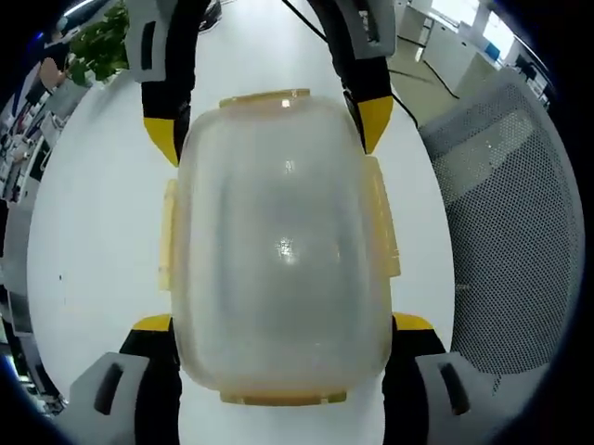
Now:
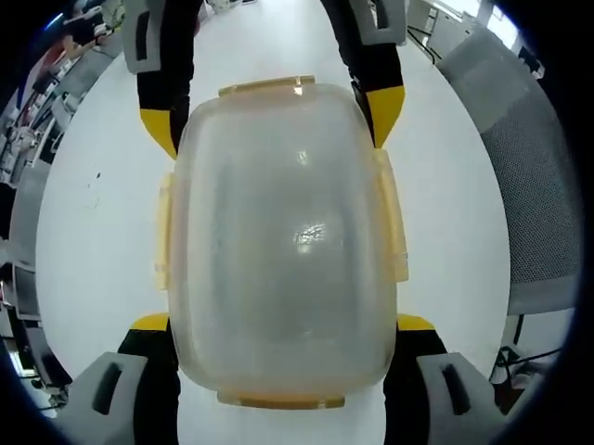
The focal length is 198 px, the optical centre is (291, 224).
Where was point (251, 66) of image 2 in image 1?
[145, 191]
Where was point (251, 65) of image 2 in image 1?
[146, 189]
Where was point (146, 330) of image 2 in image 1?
on the gripper
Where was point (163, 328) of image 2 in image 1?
on the gripper
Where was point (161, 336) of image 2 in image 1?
on the gripper
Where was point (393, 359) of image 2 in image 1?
on the gripper
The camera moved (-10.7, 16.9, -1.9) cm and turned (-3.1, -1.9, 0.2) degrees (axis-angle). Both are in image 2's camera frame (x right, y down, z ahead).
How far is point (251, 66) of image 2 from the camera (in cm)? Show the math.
Same point in image 1: (145, 191)
Lens distortion: too large to triangulate
Depth: about 20.1 cm
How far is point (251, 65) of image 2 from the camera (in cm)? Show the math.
Same point in image 1: (146, 189)
Lens distortion: too large to triangulate
Depth: about 20.1 cm
